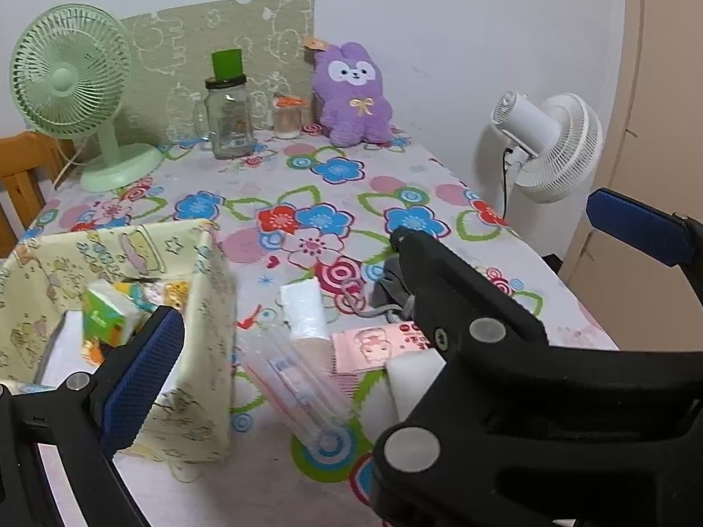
To get to the white fan near <558, 139>, must the pink tissue pack move right or left in the picture?
[A] left
[B] right
Answer: B
To drag the white fan near <558, 139> across to the yellow cartoon-print fabric box near <41, 280>, does it go up or down in the image?
[A] down
[B] up
Answer: A
In the image, should the purple plush move up or down to reach the yellow cartoon-print fabric box near <41, 280>?
[A] up
[B] down
Answer: B
To get the white fan near <558, 139> over to the green fan near <73, 58>, would it have to go right or left in the image?
[A] left
[B] right
Answer: A
